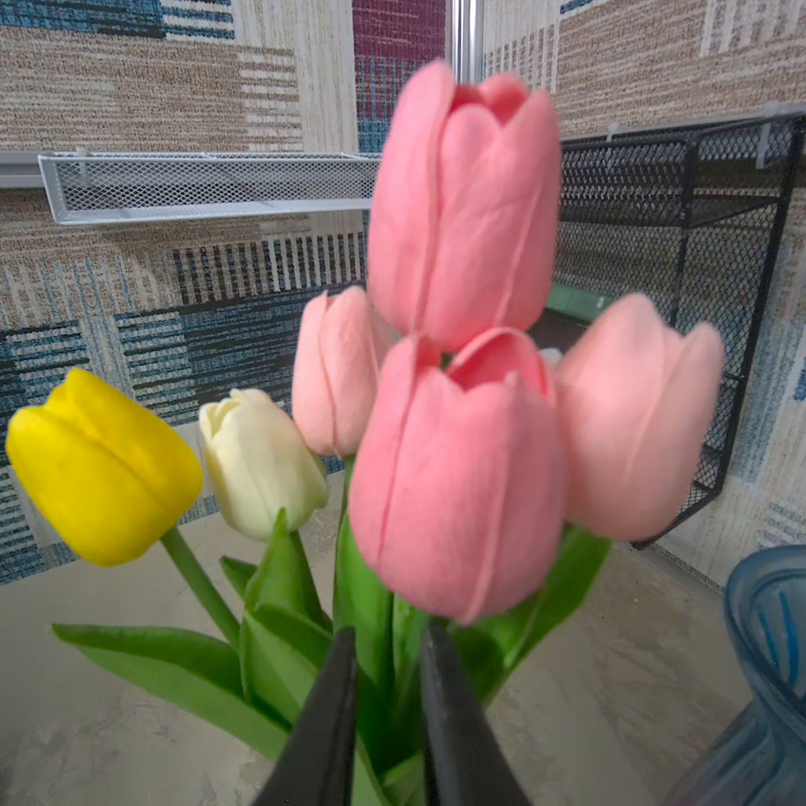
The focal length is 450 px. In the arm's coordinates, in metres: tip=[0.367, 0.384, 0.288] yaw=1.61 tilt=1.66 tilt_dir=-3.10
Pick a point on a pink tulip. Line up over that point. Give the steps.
Pink tulip: at (467, 186)
Going straight down, the gripper lands at: (392, 657)
Error right in the image ≈ 0.014 m
Error up in the image ≈ 0.010 m
Image right, in the arm's axes = (cos(yaw), sin(yaw)) = (cos(1.61), sin(1.61)) = (-0.039, 0.999)
Image up, in the arm's axes = (-sin(yaw), cos(yaw)) = (-0.999, -0.039)
Move = error right × image right + error up × image up = 0.014 × (-0.039, 0.999) + 0.010 × (-0.999, -0.039) = (-0.011, 0.014) m
Goal = tip + move = (0.367, 0.384) + (-0.011, 0.014) = (0.356, 0.398) m
Length of the move = √((-0.011)² + 0.014²) = 0.018 m
Lined up to begin with (within 0.02 m)? 0.018 < 0.02, so yes
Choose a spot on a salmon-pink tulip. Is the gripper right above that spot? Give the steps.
Salmon-pink tulip: at (346, 340)
Going straight down, the gripper lands at: (392, 657)
Error right in the image ≈ -0.011 m
Error up in the image ≈ 0.045 m
Image right, in the arm's axes = (cos(yaw), sin(yaw)) = (cos(1.61), sin(1.61)) = (-0.039, 0.999)
Image up, in the arm's axes = (-sin(yaw), cos(yaw)) = (-0.999, -0.039)
Move = error right × image right + error up × image up = -0.011 × (-0.039, 0.999) + 0.045 × (-0.999, -0.039) = (-0.045, -0.013) m
Goal = tip + move = (0.367, 0.384) + (-0.045, -0.013) = (0.322, 0.371) m
Length of the move = √((-0.045)² + (-0.013)²) = 0.047 m
Lined up (within 0.02 m)? 0.047 ≥ 0.02, so no
